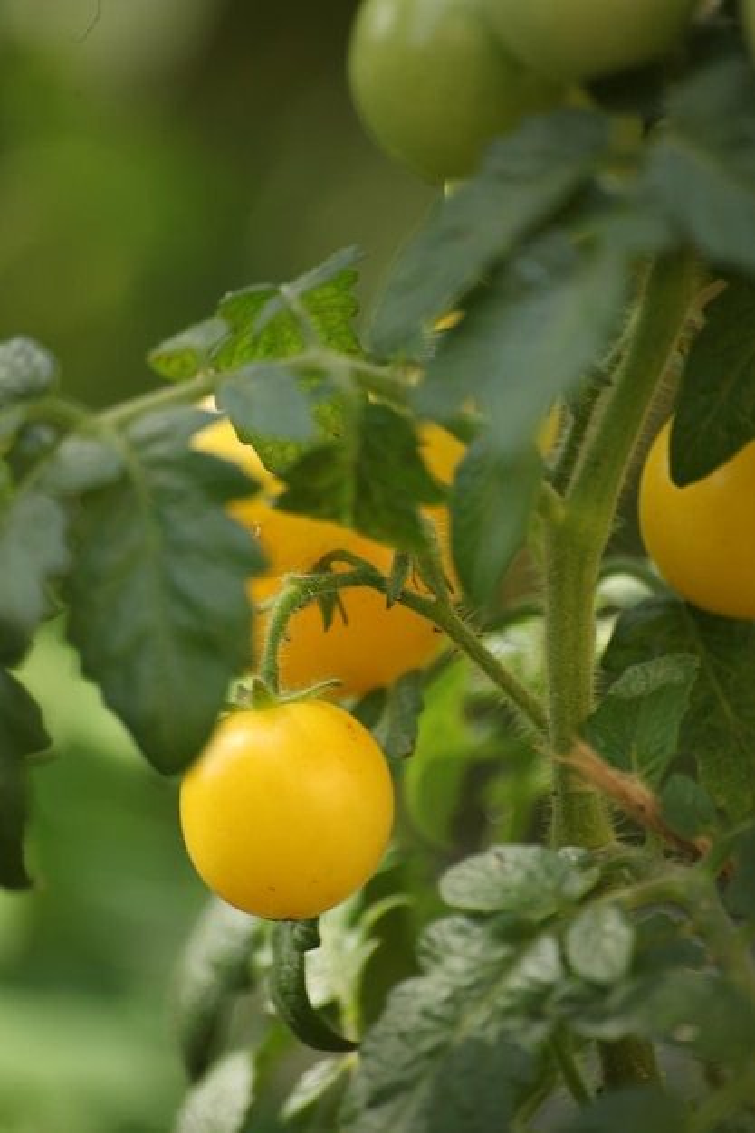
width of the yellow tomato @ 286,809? 0.030 m
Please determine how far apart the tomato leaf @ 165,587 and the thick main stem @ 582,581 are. 0.082 m
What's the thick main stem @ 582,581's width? 0.008 m
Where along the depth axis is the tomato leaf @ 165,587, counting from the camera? 0.323 m
